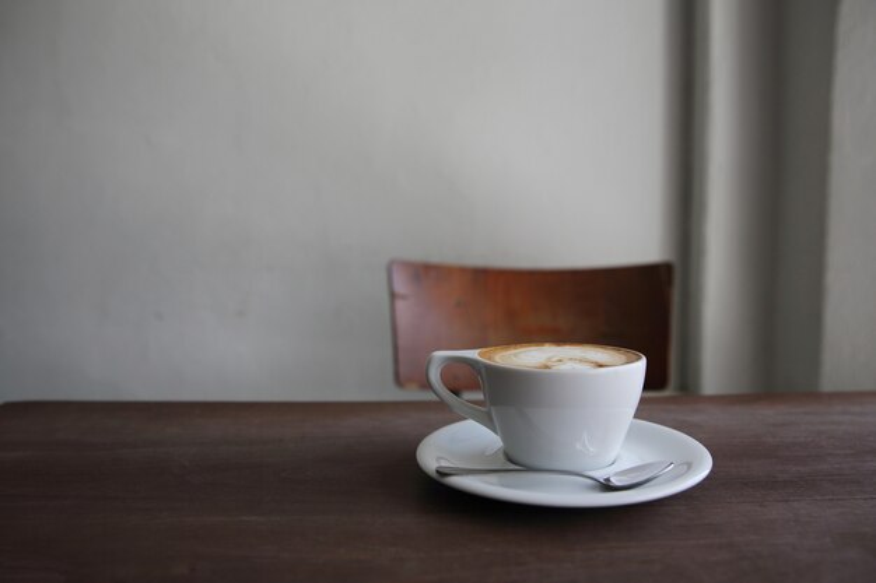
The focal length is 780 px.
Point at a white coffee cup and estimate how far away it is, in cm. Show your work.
Position in the image: (550, 399)
Edge pixels: (430, 382), (634, 413)
Span in pixels = sqrt((634 - 430)**2 + (413 - 382)**2) = 206 px
Physical span ~ 11.5 cm
Depth = focal length * physical span / span in pixels = 780 * 11.5 / 206 = 43.5 cm
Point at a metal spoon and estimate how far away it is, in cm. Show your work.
Position in the image: (609, 480)
Edge pixels: (435, 471), (670, 469)
Span in pixels = sqrt((670 - 435)**2 + (471 - 469)**2) = 235 px
Physical span ~ 12.8 cm
Depth = focal length * physical span / span in pixels = 780 * 12.8 / 235 = 42.5 cm
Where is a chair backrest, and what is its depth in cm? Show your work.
Position in the image: (526, 312)
Edge pixels: (392, 318), (669, 309)
Span in pixels = sqrt((669 - 392)**2 + (318 - 309)**2) = 277 px
Physical span ~ 32.7 cm
Depth = focal length * physical span / span in pixels = 780 * 32.7 / 277 = 92.1 cm
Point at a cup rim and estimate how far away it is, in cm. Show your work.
Position in the image: (561, 371)
Edge pixels: (470, 351), (647, 360)
Span in pixels = sqrt((647 - 470)**2 + (360 - 351)**2) = 177 px
Physical span ~ 10.2 cm
Depth = focal length * physical span / span in pixels = 780 * 10.2 / 177 = 44.9 cm
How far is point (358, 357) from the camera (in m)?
1.198
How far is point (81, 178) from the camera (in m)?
1.175
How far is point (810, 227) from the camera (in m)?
1.056
